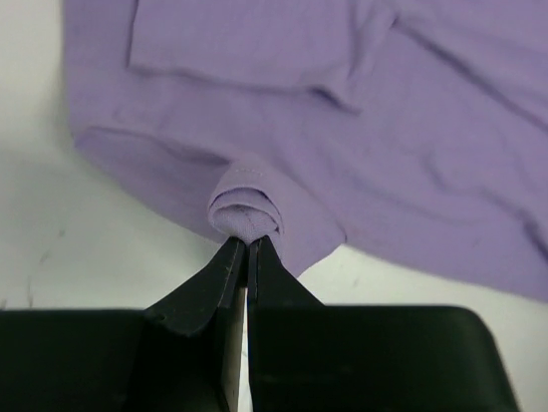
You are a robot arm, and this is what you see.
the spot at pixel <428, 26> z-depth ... 337 mm
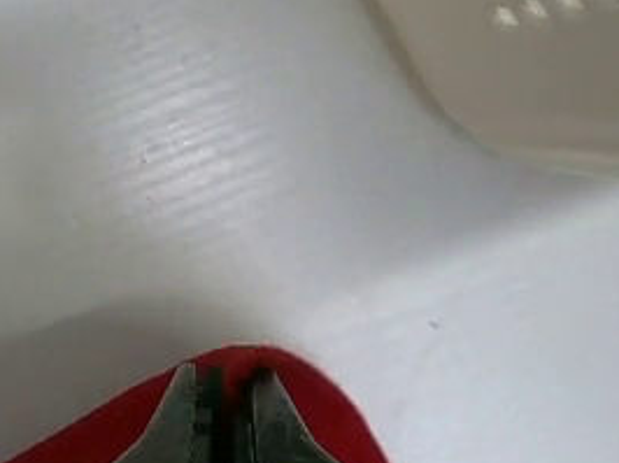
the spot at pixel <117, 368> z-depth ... 200 mm
